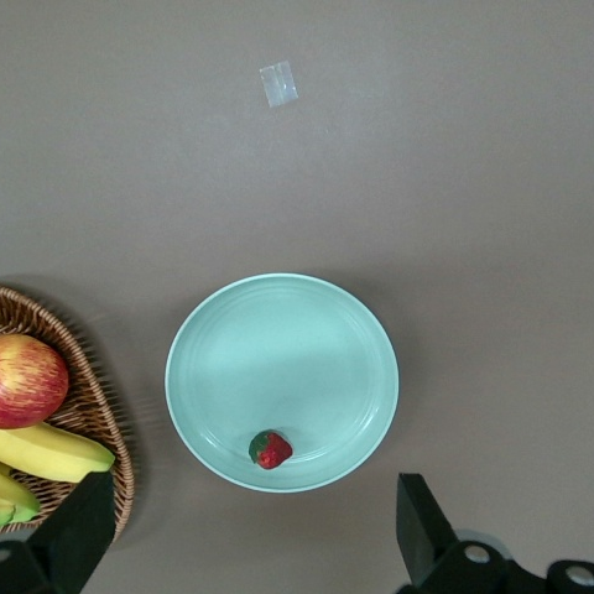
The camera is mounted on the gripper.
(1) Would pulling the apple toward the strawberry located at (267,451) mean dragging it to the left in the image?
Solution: no
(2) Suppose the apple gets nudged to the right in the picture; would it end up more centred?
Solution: yes
